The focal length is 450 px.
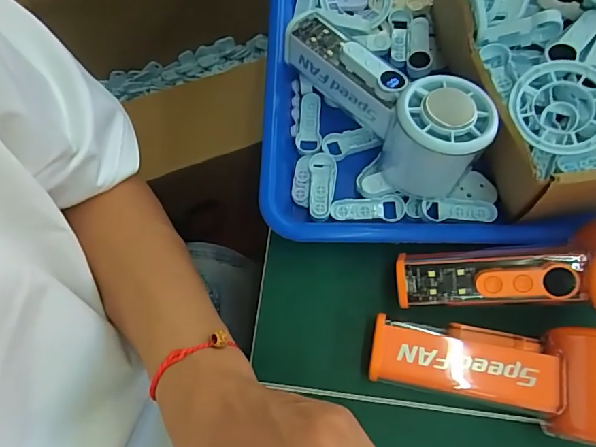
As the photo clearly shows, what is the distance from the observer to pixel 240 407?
206 millimetres

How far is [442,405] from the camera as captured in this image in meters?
0.278

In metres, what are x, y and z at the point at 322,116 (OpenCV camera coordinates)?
(0.018, -0.081, 0.344)

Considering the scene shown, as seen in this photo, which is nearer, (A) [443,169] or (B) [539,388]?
(B) [539,388]

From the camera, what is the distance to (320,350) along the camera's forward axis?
11.62 inches

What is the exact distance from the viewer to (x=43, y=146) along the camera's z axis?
219mm

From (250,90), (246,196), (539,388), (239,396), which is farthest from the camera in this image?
(250,90)

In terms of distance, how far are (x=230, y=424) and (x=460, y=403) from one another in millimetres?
154

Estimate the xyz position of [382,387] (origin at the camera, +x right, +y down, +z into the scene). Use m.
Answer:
(0.052, 0.102, 0.282)

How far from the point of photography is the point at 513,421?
27.5 centimetres

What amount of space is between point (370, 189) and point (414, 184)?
2.8 centimetres

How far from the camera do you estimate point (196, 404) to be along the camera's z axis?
212 mm

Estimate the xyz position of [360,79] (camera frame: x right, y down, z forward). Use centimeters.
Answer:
(4.0, -9.2, 29.1)

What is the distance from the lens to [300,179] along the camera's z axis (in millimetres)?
322

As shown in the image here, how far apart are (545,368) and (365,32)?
25.9 centimetres

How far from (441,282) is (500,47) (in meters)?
0.151

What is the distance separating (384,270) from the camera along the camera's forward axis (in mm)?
293

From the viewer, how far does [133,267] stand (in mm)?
260

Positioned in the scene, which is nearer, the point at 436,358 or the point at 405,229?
the point at 436,358

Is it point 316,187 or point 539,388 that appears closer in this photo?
point 539,388

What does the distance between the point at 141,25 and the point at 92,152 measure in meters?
0.791

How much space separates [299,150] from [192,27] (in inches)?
28.71

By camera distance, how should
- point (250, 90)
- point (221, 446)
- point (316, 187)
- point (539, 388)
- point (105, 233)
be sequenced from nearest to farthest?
point (221, 446) < point (539, 388) < point (105, 233) < point (316, 187) < point (250, 90)
